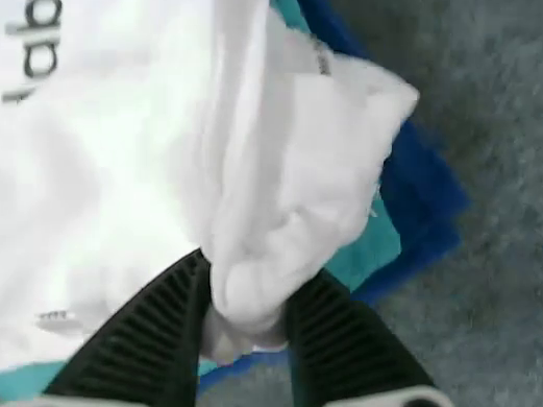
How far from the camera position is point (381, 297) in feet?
0.706

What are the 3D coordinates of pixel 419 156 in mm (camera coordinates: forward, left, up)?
(184, -58, 18)

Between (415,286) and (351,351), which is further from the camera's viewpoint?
(415,286)

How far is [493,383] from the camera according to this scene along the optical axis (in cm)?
22.0

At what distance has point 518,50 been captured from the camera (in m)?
0.196

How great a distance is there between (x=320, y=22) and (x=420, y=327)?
0.458ft

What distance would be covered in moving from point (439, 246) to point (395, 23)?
9.5cm

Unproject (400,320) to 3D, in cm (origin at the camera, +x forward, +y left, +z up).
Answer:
(21.5, -5.8, -5.3)

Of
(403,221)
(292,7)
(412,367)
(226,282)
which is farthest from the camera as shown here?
(403,221)

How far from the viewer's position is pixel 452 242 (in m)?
0.198

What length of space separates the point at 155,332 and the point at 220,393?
0.136 metres

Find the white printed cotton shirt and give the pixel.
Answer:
(127,159)

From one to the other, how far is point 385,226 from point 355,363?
0.270 ft

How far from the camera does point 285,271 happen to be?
11.1 centimetres

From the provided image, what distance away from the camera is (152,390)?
0.277 ft

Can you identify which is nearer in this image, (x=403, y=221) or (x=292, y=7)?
(x=292, y=7)

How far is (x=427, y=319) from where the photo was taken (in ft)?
0.707

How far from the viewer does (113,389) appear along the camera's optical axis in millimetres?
83
